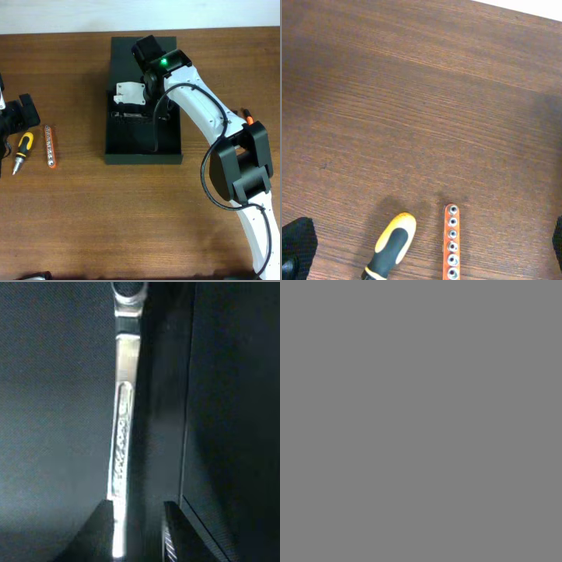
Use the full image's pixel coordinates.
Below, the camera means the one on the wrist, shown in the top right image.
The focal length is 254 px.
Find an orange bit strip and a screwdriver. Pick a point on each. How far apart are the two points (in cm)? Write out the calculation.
Orange bit strip: at (452, 241), depth ≈ 26.3 cm
Screwdriver: at (391, 245), depth ≈ 24.6 cm
Difference across the image ≈ 6.0 cm
Depth difference = 26.3 - 24.6 = 1.7 cm
Total distance = sqrt(difference across the image^2 + depth difference^2) = sqrt(6.0^2 + 1.7^2) = 6.2 cm
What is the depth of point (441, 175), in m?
0.30
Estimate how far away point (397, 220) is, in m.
0.26
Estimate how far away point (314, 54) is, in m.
0.35
